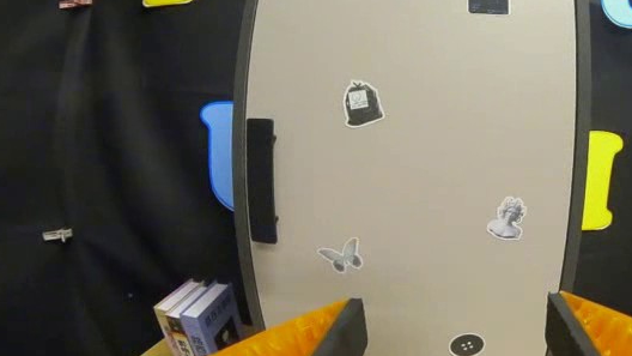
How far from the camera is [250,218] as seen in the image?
16.01 inches

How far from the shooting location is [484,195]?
1.108ft

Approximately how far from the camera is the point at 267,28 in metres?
0.374

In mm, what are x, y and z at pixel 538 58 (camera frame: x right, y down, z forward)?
(200, -128, 304)

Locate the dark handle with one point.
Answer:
(260,179)

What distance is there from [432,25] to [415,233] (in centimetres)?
22.6

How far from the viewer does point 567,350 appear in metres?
0.101

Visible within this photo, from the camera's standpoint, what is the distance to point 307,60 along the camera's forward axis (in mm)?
367

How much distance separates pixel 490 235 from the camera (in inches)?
13.43

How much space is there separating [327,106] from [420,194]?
0.130 meters

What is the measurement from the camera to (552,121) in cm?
30.9

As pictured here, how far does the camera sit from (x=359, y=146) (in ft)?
1.196

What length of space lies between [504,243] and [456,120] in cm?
14.4

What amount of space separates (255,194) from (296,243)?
0.225 ft

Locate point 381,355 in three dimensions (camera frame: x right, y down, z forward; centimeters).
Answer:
(5.4, 22.4, 39.1)

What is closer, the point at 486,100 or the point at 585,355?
the point at 585,355
